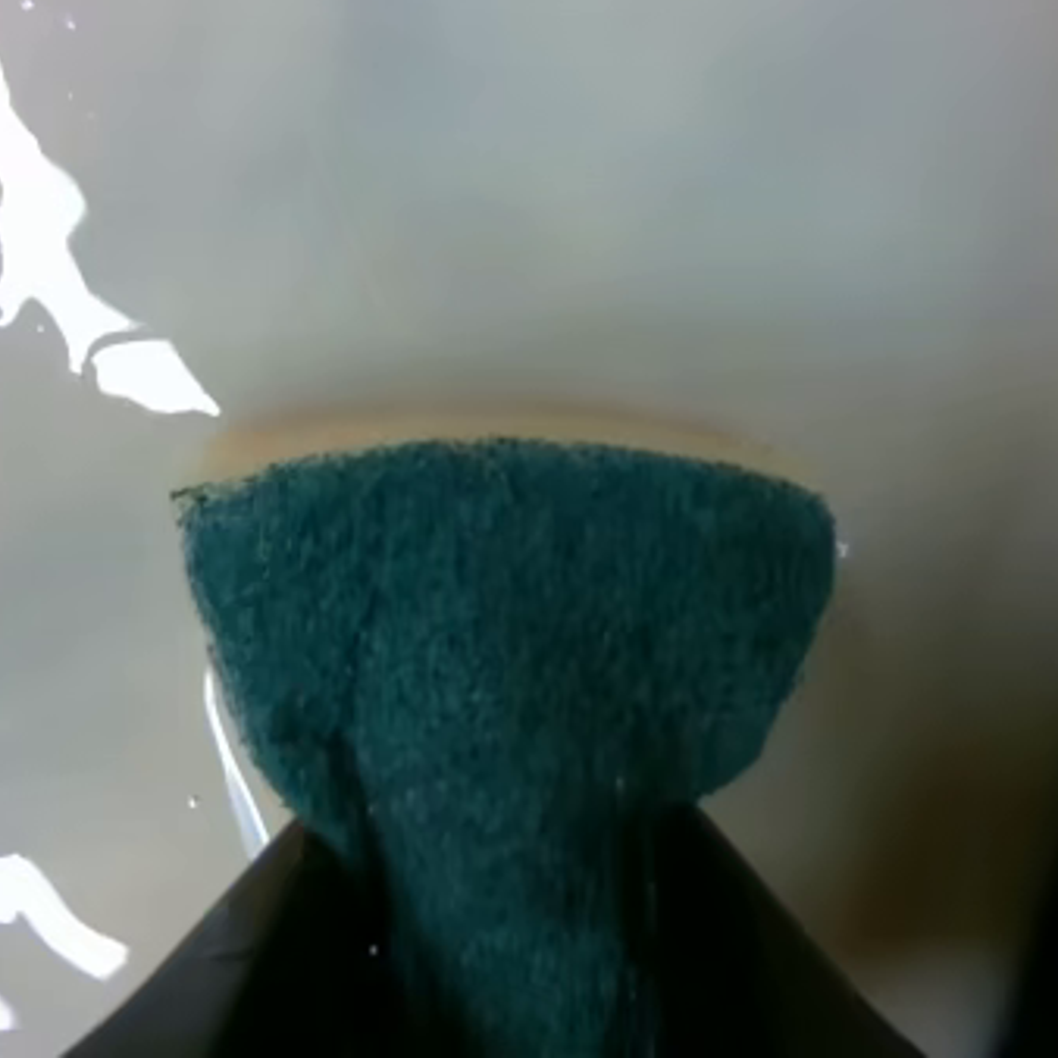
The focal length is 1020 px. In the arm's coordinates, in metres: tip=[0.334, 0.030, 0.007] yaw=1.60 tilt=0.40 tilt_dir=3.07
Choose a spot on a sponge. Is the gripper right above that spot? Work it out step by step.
Sponge: pixel (508, 608)
Going straight down, the gripper lands at: (496, 856)
Error right in the image ≈ 0.001 m
Error up in the image ≈ 0.025 m
Image right, in the arm's axes = (cos(yaw), sin(yaw)) = (cos(1.60), sin(1.60)) = (-0.029, 1.000)
Image up, in the arm's axes = (-sin(yaw), cos(yaw)) = (-1.000, -0.029)
Move = error right × image right + error up × image up = 0.001 × (-0.029, 1.000) + 0.025 × (-1.000, -0.029) = (-0.025, 0.000) m
Target = tip + move = (0.334, 0.030) + (-0.025, 0.000) = (0.309, 0.030) m
Length of the move = √((-0.025)² + 0.000²) = 0.025 m
Lined up (within 0.02 m)? 0.025 ≥ 0.02, so no
